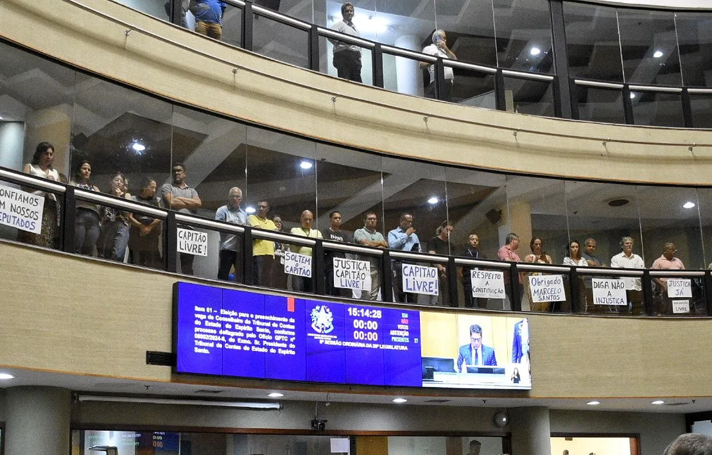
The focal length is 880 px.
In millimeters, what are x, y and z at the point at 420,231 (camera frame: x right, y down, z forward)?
(1015, 61, 13898)

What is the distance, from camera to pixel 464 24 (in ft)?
51.7

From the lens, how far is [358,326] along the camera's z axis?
1147cm

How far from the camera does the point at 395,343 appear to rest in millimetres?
11703

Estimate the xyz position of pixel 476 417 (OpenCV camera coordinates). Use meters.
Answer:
(1.91, 3.02, 13.98)

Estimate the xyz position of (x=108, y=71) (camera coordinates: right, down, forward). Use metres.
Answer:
(-2.98, -1.88, 10.60)

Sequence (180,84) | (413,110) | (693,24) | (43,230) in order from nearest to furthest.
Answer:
(43,230) < (180,84) < (413,110) < (693,24)

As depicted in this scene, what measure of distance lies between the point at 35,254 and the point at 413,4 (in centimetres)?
867

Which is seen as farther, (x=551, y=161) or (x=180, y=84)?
(x=551, y=161)

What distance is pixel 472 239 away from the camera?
13.9 m

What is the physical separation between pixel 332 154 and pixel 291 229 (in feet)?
5.20

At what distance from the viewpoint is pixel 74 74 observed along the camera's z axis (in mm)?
10445

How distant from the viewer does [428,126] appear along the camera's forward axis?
44.9 feet

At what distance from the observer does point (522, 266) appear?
13.3m

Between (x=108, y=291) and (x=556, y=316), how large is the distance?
676 cm

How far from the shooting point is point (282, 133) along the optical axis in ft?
40.7

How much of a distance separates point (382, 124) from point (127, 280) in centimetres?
519

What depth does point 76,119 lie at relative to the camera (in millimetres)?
10727

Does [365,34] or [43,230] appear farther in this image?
[365,34]

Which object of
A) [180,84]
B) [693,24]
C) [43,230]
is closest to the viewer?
[43,230]

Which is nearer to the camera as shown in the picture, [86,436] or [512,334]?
[86,436]

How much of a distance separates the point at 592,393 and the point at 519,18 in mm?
6996

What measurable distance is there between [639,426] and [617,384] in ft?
10.4
